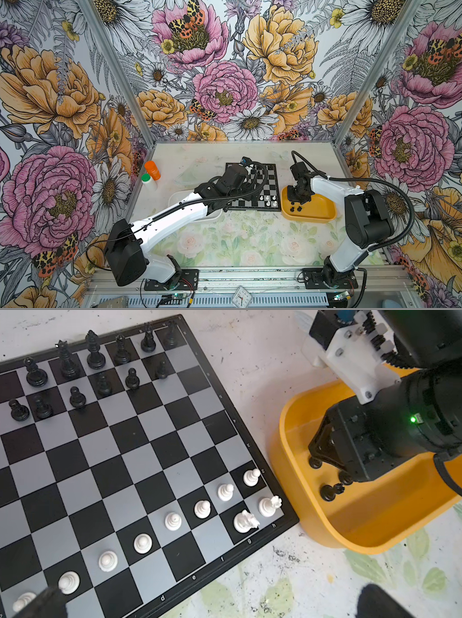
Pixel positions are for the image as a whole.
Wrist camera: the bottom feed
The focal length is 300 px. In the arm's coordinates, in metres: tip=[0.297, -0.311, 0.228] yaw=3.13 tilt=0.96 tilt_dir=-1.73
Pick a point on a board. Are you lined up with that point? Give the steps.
Board: at (92, 472)
Where the gripper would land if it went straight down: (164, 603)
Gap right in the image ≈ -0.078 m
Gap up in the image ≈ 0.107 m
Image right, in the arm's axes = (cos(yaw), sin(yaw)) = (cos(3.13), sin(3.13)) = (-1.000, 0.012)
Image up, in the arm's axes = (-sin(yaw), cos(yaw)) = (-0.012, -1.000)
Move = gap right × image right + gap up × image up = -0.078 × (-1.000, 0.012) + 0.107 × (-0.012, -1.000) = (0.077, -0.108) m
Target = tip + move = (0.297, -0.311) + (0.077, -0.108) = (0.374, -0.419) m
Length of the move = √(0.077² + (-0.108)²) = 0.133 m
Lined up (within 0.02 m)? 0.133 ≥ 0.02, so no
